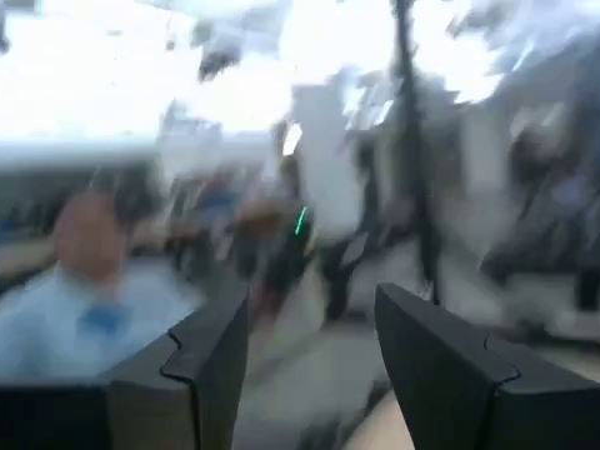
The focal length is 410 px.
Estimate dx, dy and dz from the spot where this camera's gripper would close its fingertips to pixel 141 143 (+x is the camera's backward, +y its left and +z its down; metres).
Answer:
(-2.779, 1.159, -0.616)

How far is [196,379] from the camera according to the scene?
59 mm

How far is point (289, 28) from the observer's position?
3.090 metres

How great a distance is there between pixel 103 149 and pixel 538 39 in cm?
285.7

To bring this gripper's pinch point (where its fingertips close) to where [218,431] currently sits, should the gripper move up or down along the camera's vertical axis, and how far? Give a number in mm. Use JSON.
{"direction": "down", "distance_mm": 18}

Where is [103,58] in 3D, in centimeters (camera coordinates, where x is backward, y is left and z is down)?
(-288.9, 145.0, -122.8)

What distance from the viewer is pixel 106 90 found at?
2.862 meters

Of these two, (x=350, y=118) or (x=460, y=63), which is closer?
(x=460, y=63)

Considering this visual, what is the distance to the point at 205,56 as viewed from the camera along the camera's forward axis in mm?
3159

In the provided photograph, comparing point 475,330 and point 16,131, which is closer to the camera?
point 475,330

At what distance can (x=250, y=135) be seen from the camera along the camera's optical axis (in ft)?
10.004

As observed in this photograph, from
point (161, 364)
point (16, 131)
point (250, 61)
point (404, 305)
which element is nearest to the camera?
point (161, 364)

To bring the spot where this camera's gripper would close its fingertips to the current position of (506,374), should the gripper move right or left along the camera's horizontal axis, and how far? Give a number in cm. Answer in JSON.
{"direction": "right", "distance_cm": 2.7}

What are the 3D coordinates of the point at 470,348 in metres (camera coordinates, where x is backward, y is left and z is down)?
(-0.071, -0.029, 0.021)

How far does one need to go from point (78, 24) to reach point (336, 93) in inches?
76.63

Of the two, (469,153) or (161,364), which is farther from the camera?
(469,153)

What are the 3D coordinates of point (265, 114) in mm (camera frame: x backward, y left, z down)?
(-3064, 265, -836)

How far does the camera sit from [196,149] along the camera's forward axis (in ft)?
9.890

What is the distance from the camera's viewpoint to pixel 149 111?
2953mm

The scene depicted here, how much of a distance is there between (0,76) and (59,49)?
0.435 metres

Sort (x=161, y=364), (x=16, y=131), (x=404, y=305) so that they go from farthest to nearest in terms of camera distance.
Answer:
(x=16, y=131) > (x=404, y=305) > (x=161, y=364)

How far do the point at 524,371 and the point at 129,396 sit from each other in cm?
5.6

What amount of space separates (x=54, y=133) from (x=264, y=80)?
1.543 metres

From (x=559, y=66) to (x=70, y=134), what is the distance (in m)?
3.089

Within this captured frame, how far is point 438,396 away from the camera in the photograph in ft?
0.248

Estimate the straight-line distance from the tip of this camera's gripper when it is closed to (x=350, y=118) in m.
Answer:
2.874

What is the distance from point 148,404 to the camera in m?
0.042
